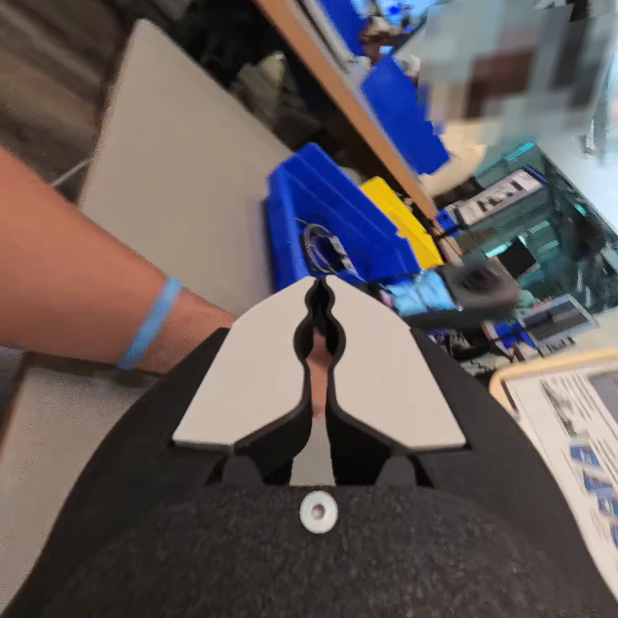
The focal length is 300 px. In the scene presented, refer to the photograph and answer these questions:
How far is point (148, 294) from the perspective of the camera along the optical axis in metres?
0.17

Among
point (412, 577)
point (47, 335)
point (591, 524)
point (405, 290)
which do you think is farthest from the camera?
point (591, 524)

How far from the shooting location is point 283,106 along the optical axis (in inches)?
68.63

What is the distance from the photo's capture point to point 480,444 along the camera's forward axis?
0.06 meters

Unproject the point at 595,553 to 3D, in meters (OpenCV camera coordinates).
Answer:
(0.327, 0.277, 0.336)

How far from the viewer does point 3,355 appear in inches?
10.71

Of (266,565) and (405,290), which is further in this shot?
(405,290)

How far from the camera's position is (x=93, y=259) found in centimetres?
15.6

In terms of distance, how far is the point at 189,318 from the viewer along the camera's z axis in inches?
7.39

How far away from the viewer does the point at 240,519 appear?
4.9 cm

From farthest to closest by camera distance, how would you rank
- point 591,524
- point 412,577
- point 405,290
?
point 591,524 → point 405,290 → point 412,577

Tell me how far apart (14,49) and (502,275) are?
1.72m

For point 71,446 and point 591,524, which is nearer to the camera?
point 71,446

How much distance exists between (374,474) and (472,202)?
1446mm

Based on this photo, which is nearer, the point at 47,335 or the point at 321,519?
the point at 321,519

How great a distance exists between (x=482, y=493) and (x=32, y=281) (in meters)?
0.18

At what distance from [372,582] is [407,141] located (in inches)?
37.74

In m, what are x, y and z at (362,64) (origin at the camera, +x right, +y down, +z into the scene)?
(0.197, -0.873, 1.052)

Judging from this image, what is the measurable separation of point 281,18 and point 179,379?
0.60 metres

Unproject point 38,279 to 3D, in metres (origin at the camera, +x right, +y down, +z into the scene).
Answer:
(-0.121, -0.014, 0.143)

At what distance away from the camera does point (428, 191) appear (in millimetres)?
1004

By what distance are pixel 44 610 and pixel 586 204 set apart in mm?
6595

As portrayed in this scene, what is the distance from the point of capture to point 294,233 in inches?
13.62
